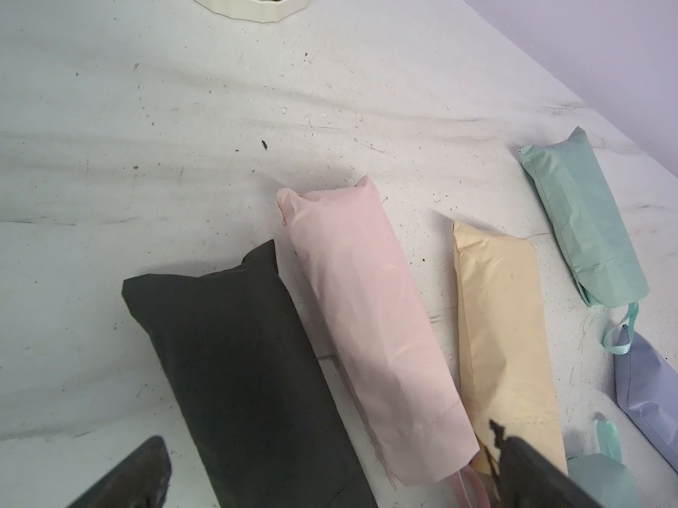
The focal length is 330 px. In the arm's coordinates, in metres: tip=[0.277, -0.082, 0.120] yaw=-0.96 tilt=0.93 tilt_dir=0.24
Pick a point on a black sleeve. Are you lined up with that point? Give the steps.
Black sleeve: pixel (252, 387)
Going straight down, the gripper lands at: (275, 438)
Offset right in the image ≈ -0.012 m
Offset up in the image ≈ 0.021 m
Image right, in the arm's axes = (cos(yaw), sin(yaw)) = (cos(-0.96), sin(-0.96)) = (0.574, -0.819)
Image up, in the arm's axes = (-sin(yaw), cos(yaw)) = (0.819, 0.574)
Move = offset right × image right + offset up × image up = -0.012 × (0.574, -0.819) + 0.021 × (0.819, 0.574) = (0.010, 0.022) m
Target = tip + move = (0.277, -0.082) + (0.010, 0.022) = (0.287, -0.060) m
Distance to move = √(0.010² + 0.022²) = 0.024 m
Lined up (within 0.02 m)? 0.024 ≥ 0.02, so no
